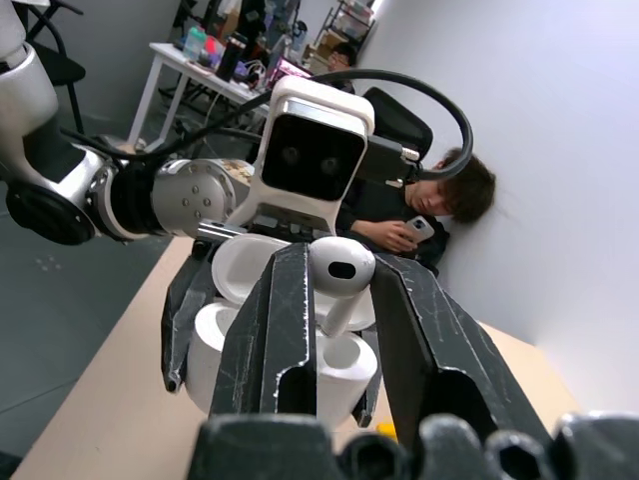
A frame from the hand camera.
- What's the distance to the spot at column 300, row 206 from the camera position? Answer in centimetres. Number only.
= 18.6
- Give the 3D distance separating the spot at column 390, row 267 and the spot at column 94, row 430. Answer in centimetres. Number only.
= 28.8
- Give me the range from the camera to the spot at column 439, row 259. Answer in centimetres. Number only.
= 127.3
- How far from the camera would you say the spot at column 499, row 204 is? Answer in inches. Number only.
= 44.2
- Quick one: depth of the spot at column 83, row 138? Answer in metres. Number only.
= 0.306
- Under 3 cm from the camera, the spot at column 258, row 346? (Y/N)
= N
